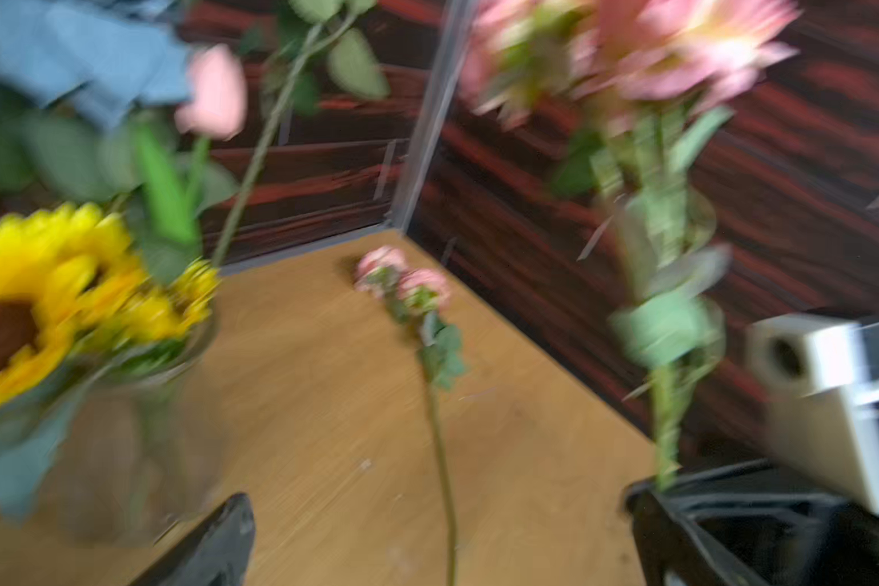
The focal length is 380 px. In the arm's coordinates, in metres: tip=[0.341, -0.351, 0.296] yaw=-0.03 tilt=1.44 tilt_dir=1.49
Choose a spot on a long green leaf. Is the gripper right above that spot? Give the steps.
Long green leaf: pixel (356, 74)
Going straight down, the gripper lands: below the image
Gap right in the image ≈ -0.071 m
Gap up in the image ≈ 0.245 m
Image right, in the arm's axes = (cos(yaw), sin(yaw)) = (cos(-0.03), sin(-0.03)) = (1.000, -0.030)
Image up, in the arm's axes = (-sin(yaw), cos(yaw)) = (0.030, 1.000)
Move = gap right × image right + gap up × image up = -0.071 × (1.000, -0.030) + 0.245 × (0.030, 1.000) = (-0.064, 0.247) m
Goal = tip + move = (0.341, -0.351) + (-0.064, 0.247) = (0.277, -0.104) m
Distance to move = √((-0.064)² + 0.247²) = 0.255 m
Lined up (within 0.02 m)? 0.255 ≥ 0.02, so no
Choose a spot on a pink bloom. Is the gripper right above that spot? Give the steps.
Pink bloom: pixel (215, 112)
Going straight down, the gripper lands: below the image
Gap right in the image ≈ -0.133 m
Gap up in the image ≈ 0.179 m
Image right, in the arm's axes = (cos(yaw), sin(yaw)) = (cos(-0.03), sin(-0.03)) = (1.000, -0.030)
Image up, in the arm's axes = (-sin(yaw), cos(yaw)) = (0.030, 1.000)
Move = gap right × image right + gap up × image up = -0.133 × (1.000, -0.030) + 0.179 × (0.030, 1.000) = (-0.128, 0.183) m
Goal = tip + move = (0.341, -0.351) + (-0.128, 0.183) = (0.213, -0.168) m
Distance to move = √((-0.128)² + 0.183²) = 0.223 m
Lined up (within 0.02 m)? 0.223 ≥ 0.02, so no
